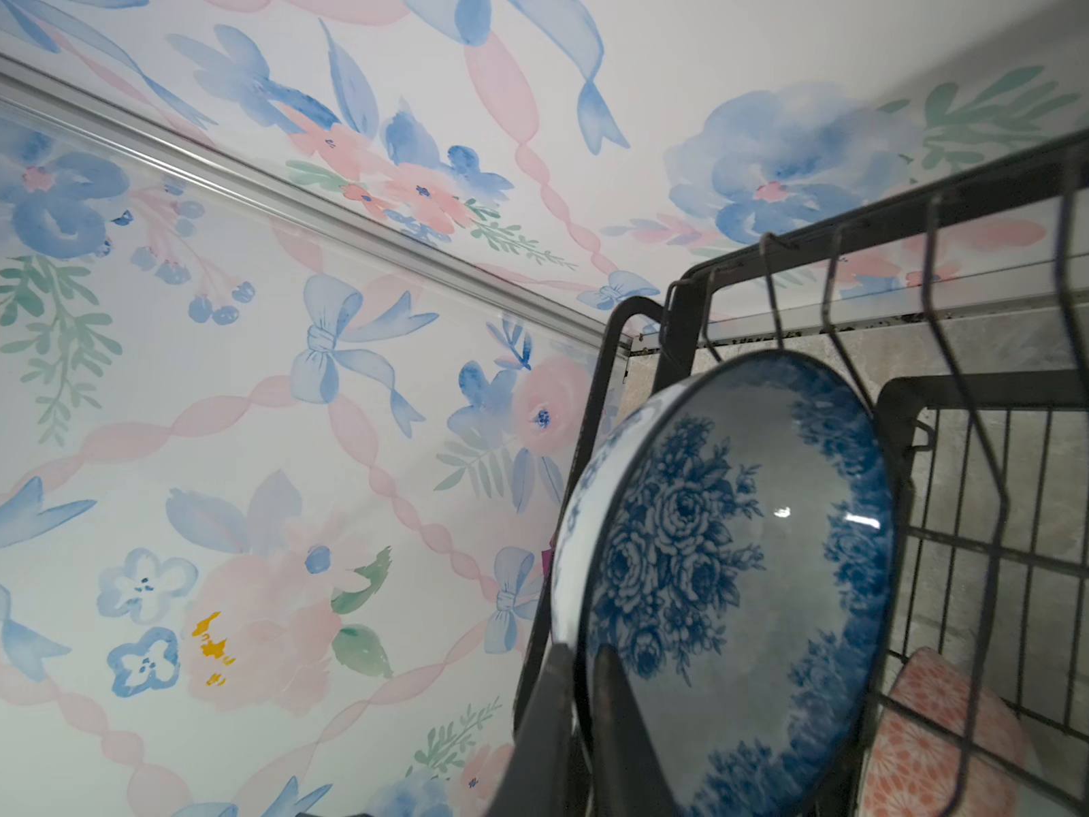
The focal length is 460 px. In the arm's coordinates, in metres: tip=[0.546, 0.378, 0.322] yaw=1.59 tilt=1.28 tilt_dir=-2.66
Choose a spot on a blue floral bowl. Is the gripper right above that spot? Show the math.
Blue floral bowl: pixel (727, 565)
Going straight down, the gripper lands at: (852, 689)
Gap right in the picture ≈ -0.007 m
Gap up in the picture ≈ 0.030 m
Picture right, in the arm's axes = (cos(yaw), sin(yaw)) = (cos(1.59), sin(1.59)) = (-0.019, 1.000)
Picture up, in the arm's axes = (-sin(yaw), cos(yaw)) = (-1.000, -0.019)
Move = gap right × picture right + gap up × picture up = -0.007 × (-0.019, 1.000) + 0.030 × (-1.000, -0.019) = (-0.030, -0.008) m
Target = tip + move = (0.546, 0.378) + (-0.030, -0.008) = (0.516, 0.370) m
Length of the move = √((-0.030)² + (-0.008)²) = 0.031 m
Lined up (within 0.02 m)? 0.031 ≥ 0.02, so no
